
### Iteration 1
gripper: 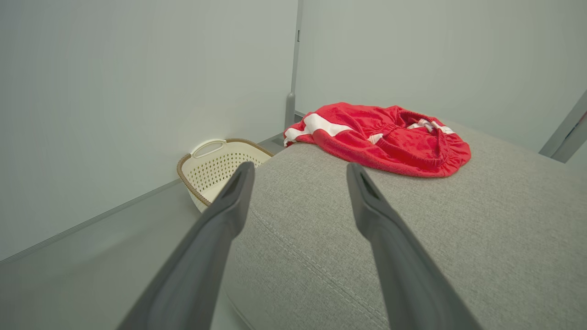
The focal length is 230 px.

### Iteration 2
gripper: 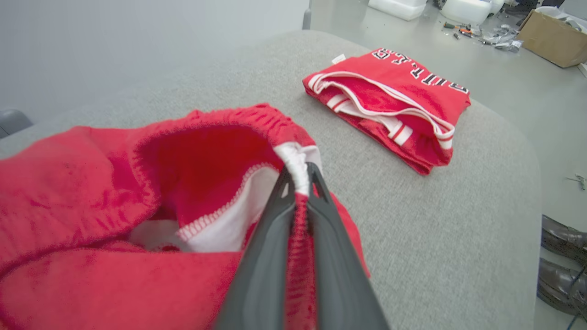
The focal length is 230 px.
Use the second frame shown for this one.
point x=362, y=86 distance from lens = 0.269 m.
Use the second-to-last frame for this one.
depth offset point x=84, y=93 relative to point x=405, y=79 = -0.391 m.
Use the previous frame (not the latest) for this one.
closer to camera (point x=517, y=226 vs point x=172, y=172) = Point x=517, y=226.
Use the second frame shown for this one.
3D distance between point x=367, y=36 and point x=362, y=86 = 1.484 m.
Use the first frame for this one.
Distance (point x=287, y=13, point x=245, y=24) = 0.169 m.
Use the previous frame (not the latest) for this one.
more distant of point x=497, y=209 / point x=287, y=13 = Point x=287, y=13.
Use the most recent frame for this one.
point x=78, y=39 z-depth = 0.421 m.
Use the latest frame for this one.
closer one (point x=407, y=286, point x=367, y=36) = Point x=407, y=286.
